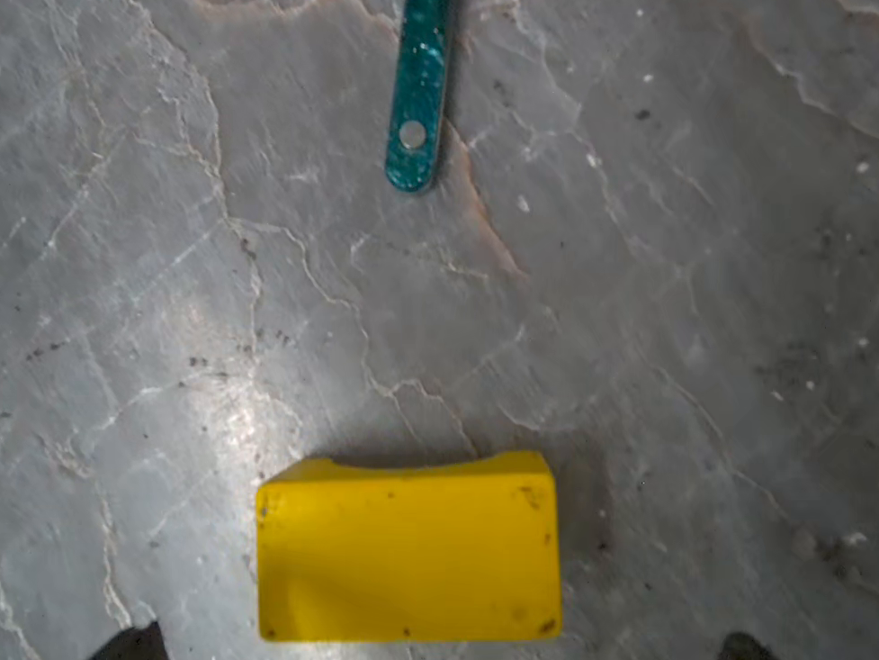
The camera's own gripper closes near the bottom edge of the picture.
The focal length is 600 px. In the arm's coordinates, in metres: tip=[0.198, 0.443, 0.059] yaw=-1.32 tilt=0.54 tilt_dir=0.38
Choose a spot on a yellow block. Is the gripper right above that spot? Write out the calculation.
Yellow block: at (408, 558)
Going straight down, the gripper lands at: (440, 600)
Gap right in the image ~ -0.007 m
Gap up in the image ~ 0.007 m
Image right, in the arm's axes = (cos(yaw), sin(yaw)) = (cos(-1.32), sin(-1.32)) = (0.248, -0.969)
Image up, in the arm's axes = (-sin(yaw), cos(yaw)) = (0.969, 0.248)
Move = gap right * image right + gap up * image up = -0.007 * (0.248, -0.969) + 0.007 * (0.969, 0.248) = (0.005, 0.009) m
Goal = tip + move = (0.198, 0.443) + (0.005, 0.009) = (0.203, 0.452) m
Distance to move = sqrt(0.005**2 + 0.009**2) = 0.010 m
Lined up (within 0.02 m)? 0.010 < 0.02, so yes
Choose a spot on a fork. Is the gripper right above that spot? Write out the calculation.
Fork: at (427, 7)
Going straight down, the gripper lands at: (440, 600)
Gap right in the image ~ -0.004 m
Gap up in the image ~ 0.119 m
Image right, in the arm's axes = (cos(yaw), sin(yaw)) = (cos(-1.32), sin(-1.32)) = (0.248, -0.969)
Image up, in the arm's axes = (-sin(yaw), cos(yaw)) = (0.969, 0.248)
Move = gap right * image right + gap up * image up = -0.004 * (0.248, -0.969) + 0.119 * (0.969, 0.248) = (0.114, 0.033) m
Goal = tip + move = (0.198, 0.443) + (0.114, 0.033) = (0.312, 0.476) m
Distance to move = sqrt(0.114**2 + 0.033**2) = 0.119 m
Lined up (within 0.02 m)? 0.119 >= 0.02, so no
